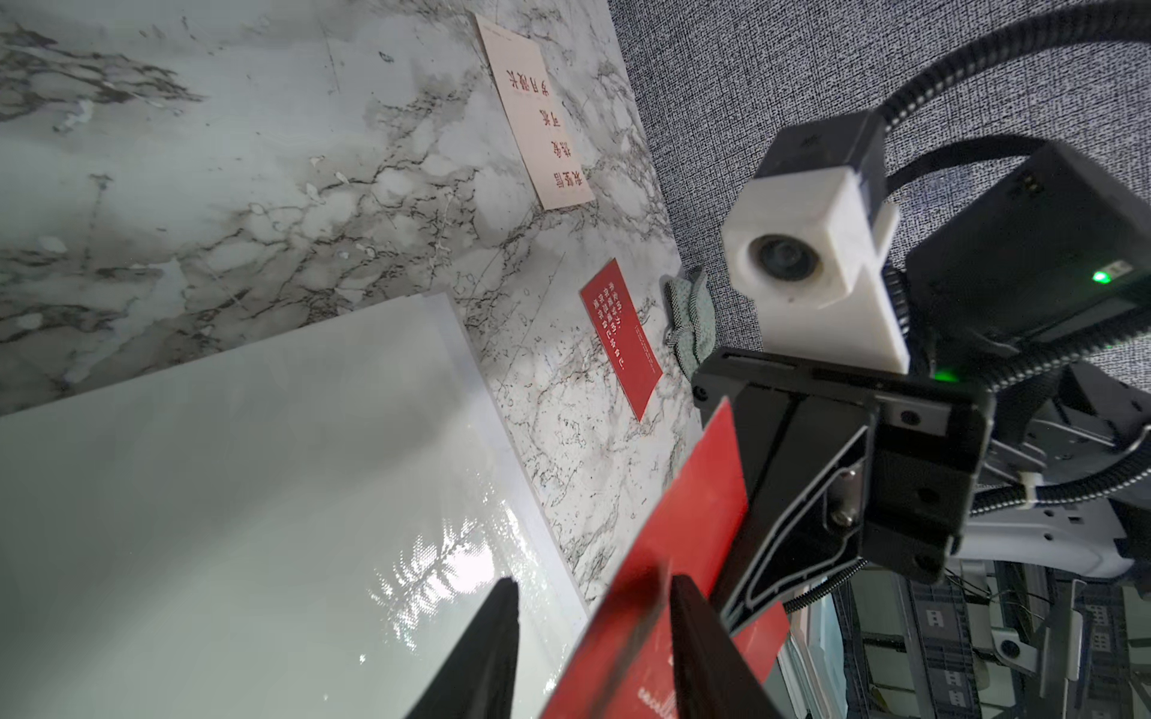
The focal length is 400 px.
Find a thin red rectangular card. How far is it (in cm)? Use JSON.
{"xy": [605, 295], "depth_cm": 40.3}
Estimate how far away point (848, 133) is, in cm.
9.9
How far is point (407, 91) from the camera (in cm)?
24.1
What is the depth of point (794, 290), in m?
0.12
